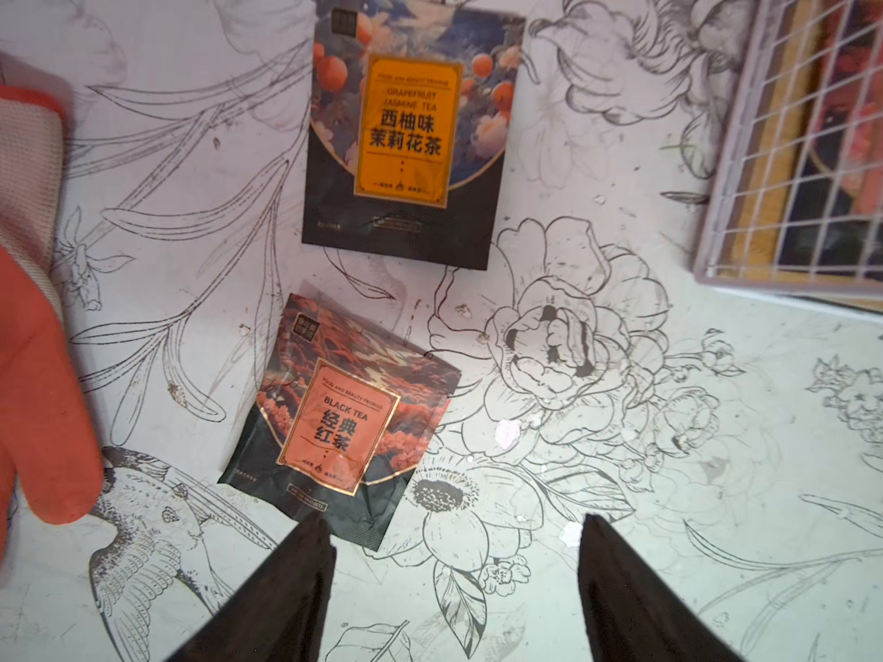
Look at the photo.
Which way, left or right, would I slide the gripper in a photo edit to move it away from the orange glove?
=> right
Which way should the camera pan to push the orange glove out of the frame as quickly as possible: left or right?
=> right
